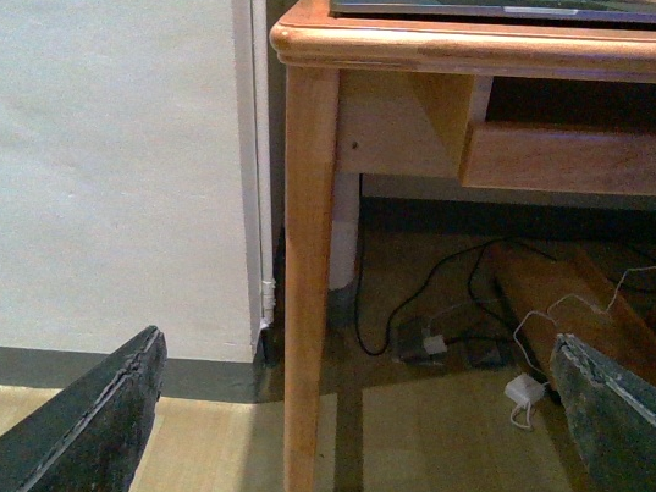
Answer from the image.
**Question:** From where the camera stands, is the white adapter near [523, 391] or the wall near [83, 142] closer?
**Answer:** I'd say the wall.

**Question:** Looking at this photo, what's the depth of point [425, 477]?
**Answer:** That's 857 mm.

**Question:** At what distance from the camera does point [430, 299] appear?
**Answer:** Point [430, 299] sits about 1295 mm away.

**Question:** Is it point [627, 387] or point [352, 314] that's farther from the camera?
**Answer:** My answer is point [352, 314].

**Question:** How far is the wall near [83, 142] from point [58, 435]?
**Answer:** The distance is about 712 mm.

